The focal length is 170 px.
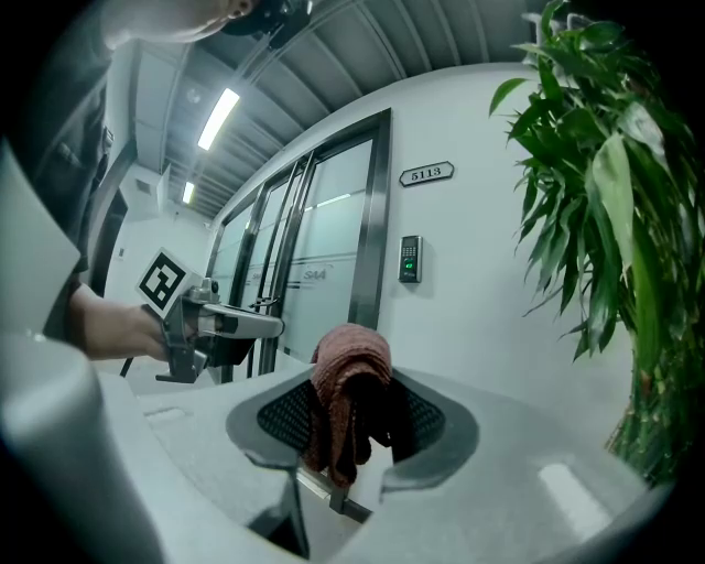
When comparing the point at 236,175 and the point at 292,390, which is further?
the point at 236,175

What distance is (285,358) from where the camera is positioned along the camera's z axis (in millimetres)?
1000

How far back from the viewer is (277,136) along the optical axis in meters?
1.837

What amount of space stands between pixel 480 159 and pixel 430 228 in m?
0.436

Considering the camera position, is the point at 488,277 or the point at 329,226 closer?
the point at 488,277

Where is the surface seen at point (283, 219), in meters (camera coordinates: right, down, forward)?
(-0.607, -0.535, 1.320)

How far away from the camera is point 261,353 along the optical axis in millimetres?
1064

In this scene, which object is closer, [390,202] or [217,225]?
[390,202]

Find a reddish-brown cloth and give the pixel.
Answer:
[349,387]

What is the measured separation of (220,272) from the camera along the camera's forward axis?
238.6 centimetres

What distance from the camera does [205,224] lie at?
11.452 feet

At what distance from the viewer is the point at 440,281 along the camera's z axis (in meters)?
0.562

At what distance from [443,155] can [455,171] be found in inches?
5.13

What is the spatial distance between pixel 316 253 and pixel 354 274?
35.1 centimetres

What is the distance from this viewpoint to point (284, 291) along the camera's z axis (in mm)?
1147

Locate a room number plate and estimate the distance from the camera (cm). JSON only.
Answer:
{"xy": [426, 172], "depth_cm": 67.8}

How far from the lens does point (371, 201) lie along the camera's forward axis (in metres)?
0.781

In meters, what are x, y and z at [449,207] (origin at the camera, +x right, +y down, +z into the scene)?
(0.390, -0.303, 0.592)

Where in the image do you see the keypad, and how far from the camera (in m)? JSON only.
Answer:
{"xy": [410, 260], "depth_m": 0.610}

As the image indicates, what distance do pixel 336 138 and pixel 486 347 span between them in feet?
5.867
